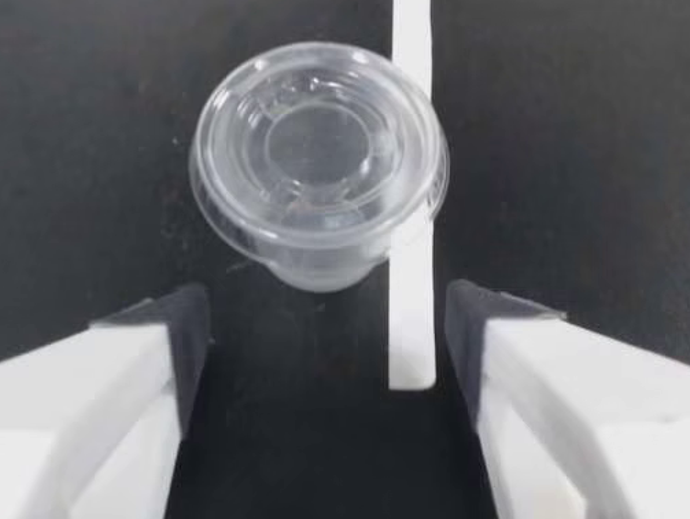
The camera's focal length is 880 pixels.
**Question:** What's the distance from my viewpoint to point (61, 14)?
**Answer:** about 203 mm

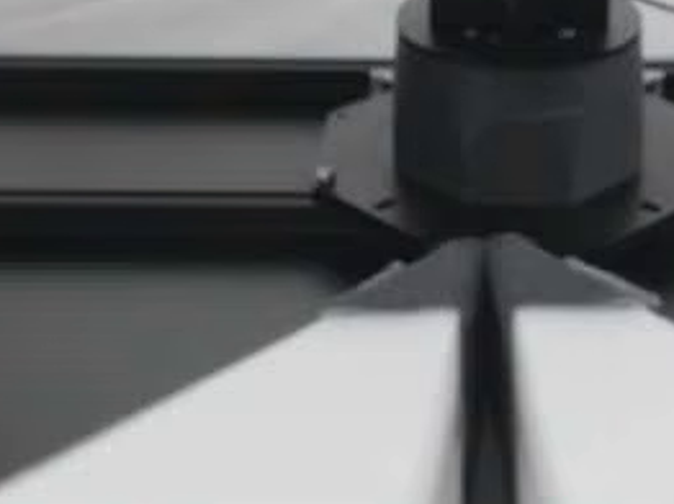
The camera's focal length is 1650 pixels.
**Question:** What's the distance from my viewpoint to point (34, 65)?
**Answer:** about 951 mm

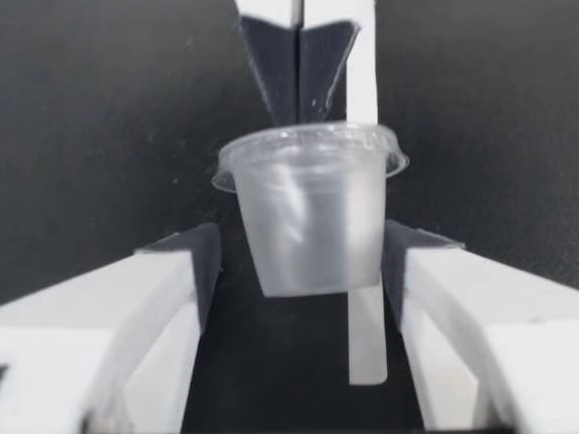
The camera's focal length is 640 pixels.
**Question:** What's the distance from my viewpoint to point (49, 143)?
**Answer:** about 180 mm

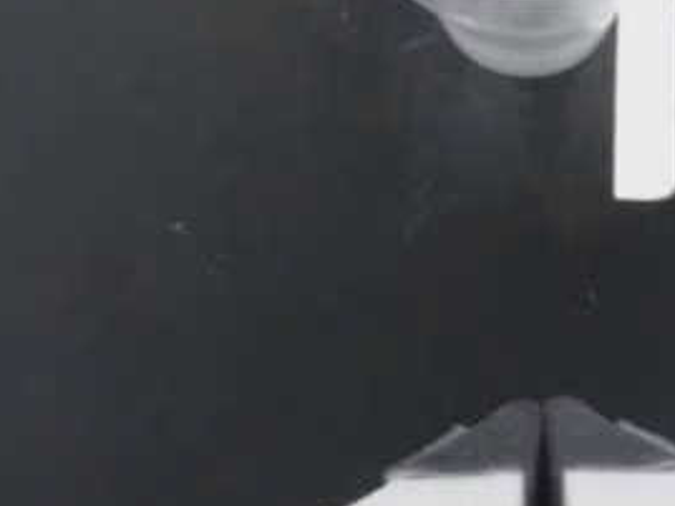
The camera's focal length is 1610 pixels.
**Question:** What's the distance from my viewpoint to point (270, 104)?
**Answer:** about 247 mm

